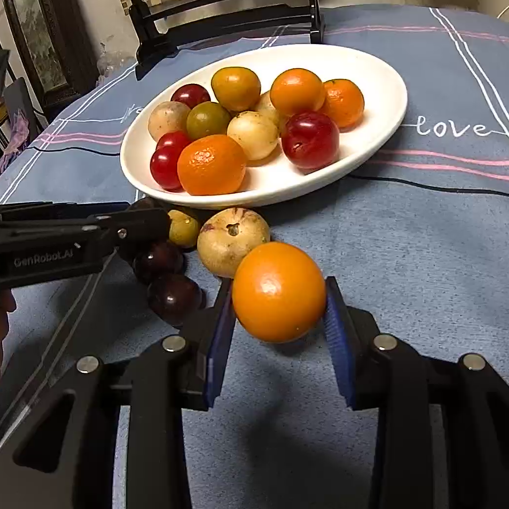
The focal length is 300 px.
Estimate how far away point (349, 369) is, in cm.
6.7
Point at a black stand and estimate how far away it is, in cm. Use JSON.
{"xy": [158, 45], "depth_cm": 51.7}
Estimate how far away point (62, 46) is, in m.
1.07
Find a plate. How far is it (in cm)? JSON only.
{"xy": [269, 176], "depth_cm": 21.4}
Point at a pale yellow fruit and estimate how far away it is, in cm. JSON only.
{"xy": [231, 233], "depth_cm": 15.9}
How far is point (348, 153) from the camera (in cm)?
21.2
